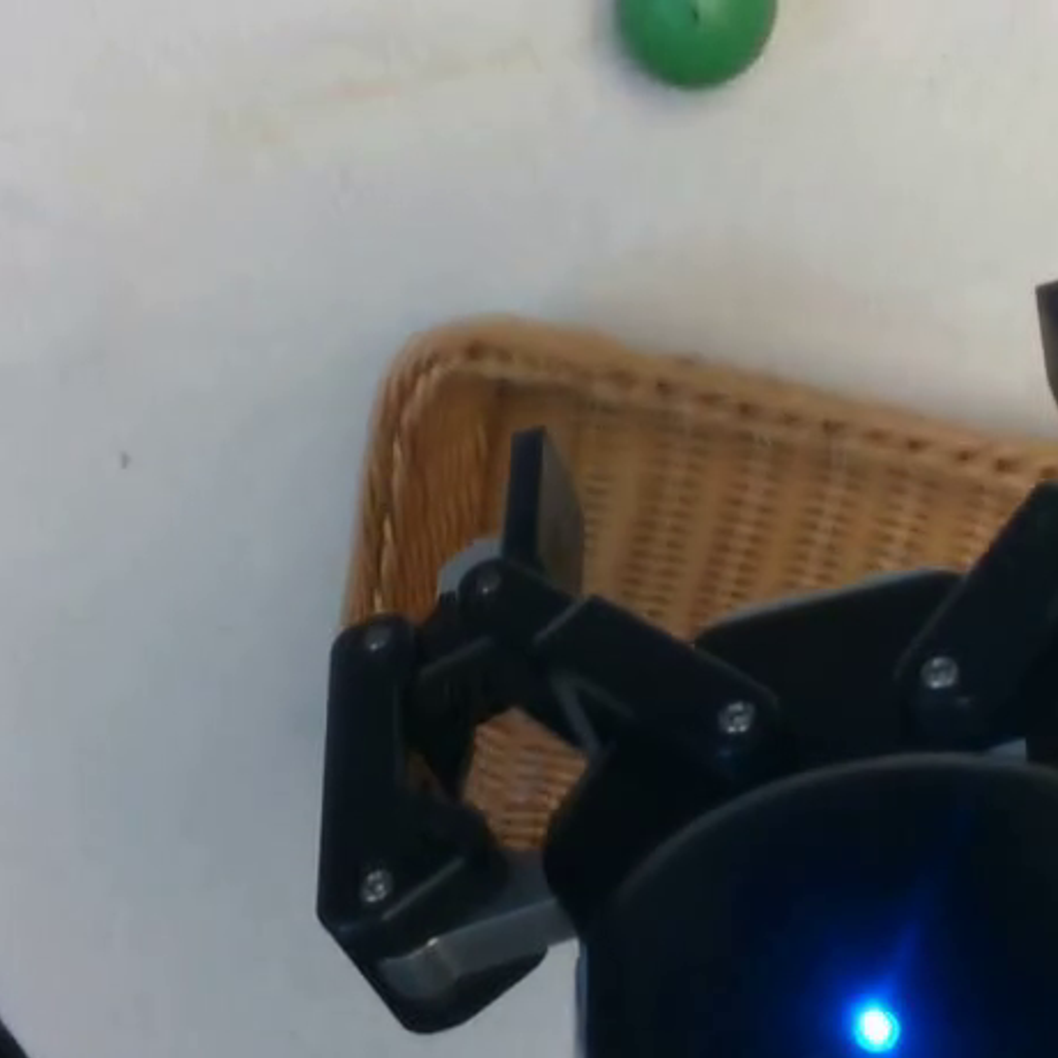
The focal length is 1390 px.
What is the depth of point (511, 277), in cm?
42.9
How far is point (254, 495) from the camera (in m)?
0.472
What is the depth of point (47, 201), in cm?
42.4
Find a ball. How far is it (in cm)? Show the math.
Position in the image: (695, 33)
Edge pixels: (622, 44), (764, 44)
Size in the image = 764 - 622 = 142 px
Physical size ≈ 3.7 cm
Distance from the camera = focal length × physical size / size in the image = 1390 × 3.7 / 142 = 36.2 cm
